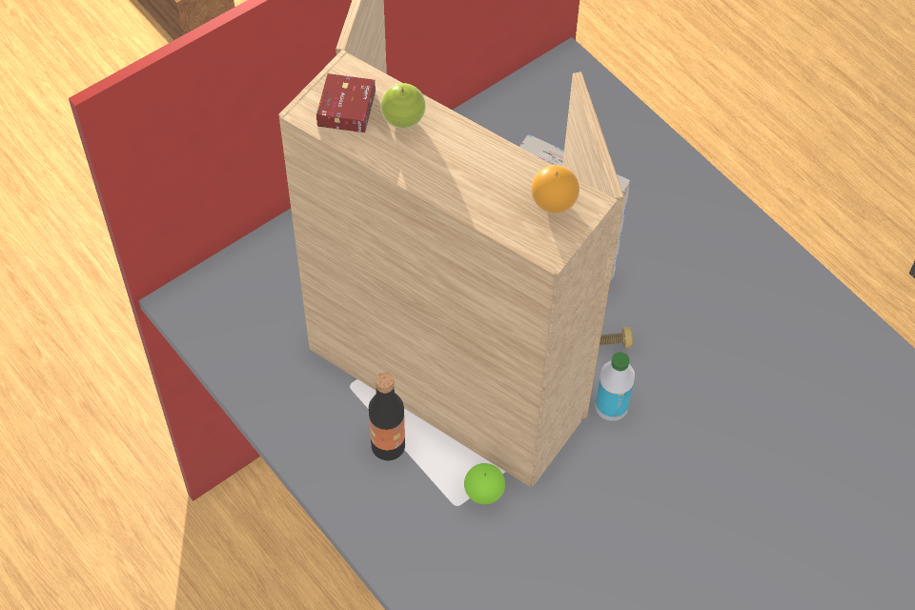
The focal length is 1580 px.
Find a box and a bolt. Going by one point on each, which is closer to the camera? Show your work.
Box: at (346, 103), depth ≈ 230.0 cm
Bolt: at (619, 337), depth ≈ 286.8 cm
Comparison: 230.0 < 286.8
Answer: box
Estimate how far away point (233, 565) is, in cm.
355.8
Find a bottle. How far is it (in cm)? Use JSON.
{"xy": [615, 388], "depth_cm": 271.0}
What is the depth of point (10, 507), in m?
3.628
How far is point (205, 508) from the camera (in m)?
3.633
